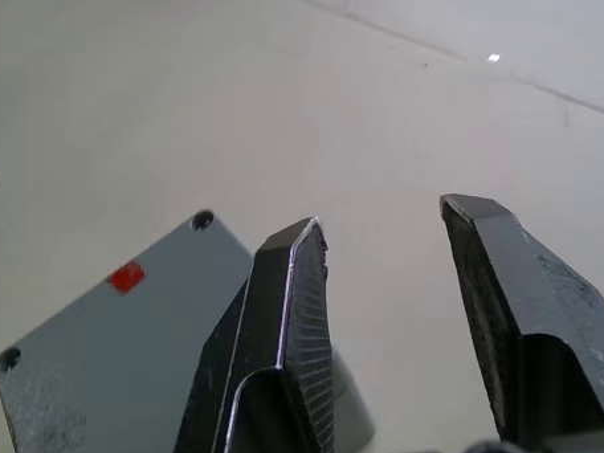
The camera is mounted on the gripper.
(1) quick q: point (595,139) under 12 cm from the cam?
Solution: no
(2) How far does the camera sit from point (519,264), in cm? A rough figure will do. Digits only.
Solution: 7
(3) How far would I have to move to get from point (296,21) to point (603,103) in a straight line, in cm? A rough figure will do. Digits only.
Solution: 20
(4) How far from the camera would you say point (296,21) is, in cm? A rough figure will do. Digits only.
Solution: 34
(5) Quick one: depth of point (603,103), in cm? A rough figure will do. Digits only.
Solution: 22
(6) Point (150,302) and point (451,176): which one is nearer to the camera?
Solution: point (150,302)
